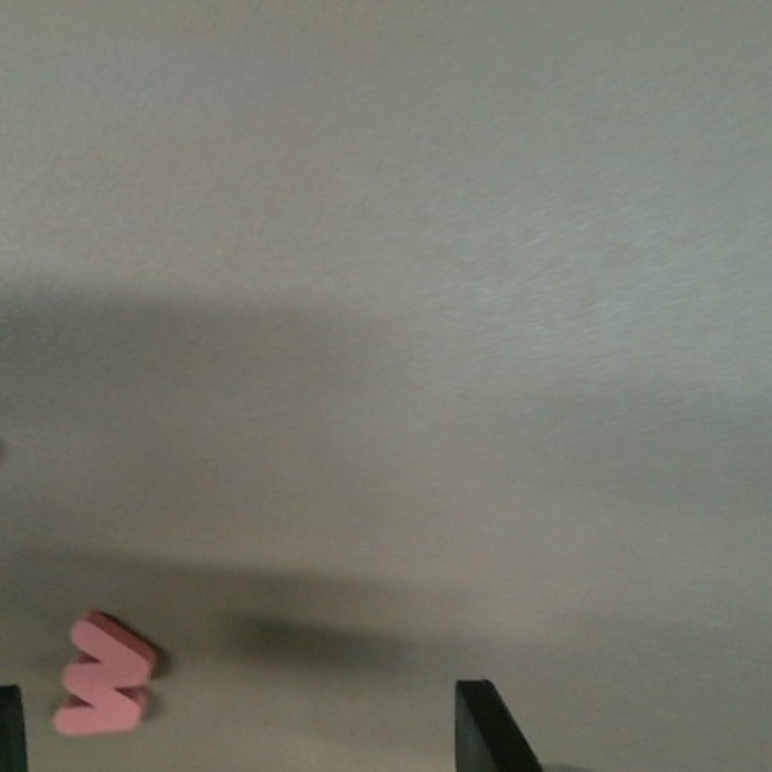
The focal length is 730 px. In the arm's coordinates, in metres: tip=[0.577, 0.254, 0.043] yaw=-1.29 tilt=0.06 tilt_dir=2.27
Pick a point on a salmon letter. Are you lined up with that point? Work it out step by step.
Salmon letter: pixel (104, 676)
Where the gripper would land: (259, 609)
Gap right in the image ~ -0.044 m
Gap up in the image ~ -0.018 m
Image right, in the arm's axes = (cos(yaw), sin(yaw)) = (cos(-1.29), sin(-1.29)) = (0.277, -0.961)
Image up, in the arm's axes = (-sin(yaw), cos(yaw)) = (0.961, 0.277)
Move = gap right * image right + gap up * image up = -0.044 * (0.277, -0.961) + (-0.018) * (0.961, 0.277) = (-0.029, 0.037) m
Target = tip + move = (0.577, 0.254) + (-0.029, 0.037) = (0.548, 0.291) m
Distance to move = sqrt((-0.029)**2 + 0.037**2) = 0.047 m
Lined up (within 0.02 m)? 0.047 >= 0.02, so no
